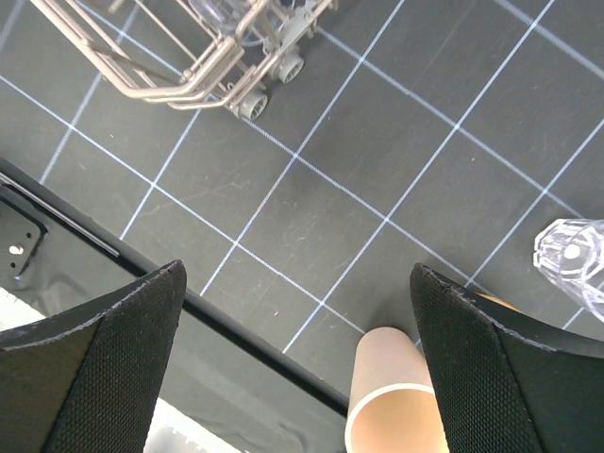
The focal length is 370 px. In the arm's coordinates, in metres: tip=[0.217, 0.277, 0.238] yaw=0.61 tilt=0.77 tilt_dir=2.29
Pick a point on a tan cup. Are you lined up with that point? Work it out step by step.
Tan cup: at (396, 407)
Spot straight below the gripper: (323, 221)
Offset right in the image: about 0.072 m
Offset up in the image: about -0.167 m
Image right, in the arm's axes = (cos(yaw), sin(yaw)) = (cos(0.61), sin(0.61)) = (0.820, 0.573)
Image up, in the arm's axes = (-sin(yaw), cos(yaw)) = (-0.573, 0.820)
Move = offset right * image right + offset up * image up = 0.072 * (0.820, 0.573) + (-0.167) * (-0.573, 0.820) = (0.155, -0.096) m
Target = tip + move = (0.217, 0.277) + (0.155, -0.096) = (0.372, 0.181) m
Length of the move = sqrt(0.155^2 + (-0.096)^2) = 0.182 m
Lined up (within 0.02 m)? 0.182 >= 0.02, so no
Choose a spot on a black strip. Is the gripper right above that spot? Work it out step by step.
Black strip: at (243, 338)
Spot straight below the gripper: (323, 221)
Offset right in the image: about -0.087 m
Offset up in the image: about -0.130 m
Image right, in the arm's axes = (cos(yaw), sin(yaw)) = (cos(0.61), sin(0.61)) = (0.820, 0.573)
Image up, in the arm's axes = (-sin(yaw), cos(yaw)) = (-0.573, 0.820)
Move = offset right * image right + offset up * image up = -0.087 * (0.820, 0.573) + (-0.130) * (-0.573, 0.820) = (0.003, -0.156) m
Target = tip + move = (0.217, 0.277) + (0.003, -0.156) = (0.220, 0.121) m
Length of the move = sqrt(0.003^2 + (-0.156)^2) = 0.156 m
Lined up (within 0.02 m)? 0.156 >= 0.02, so no
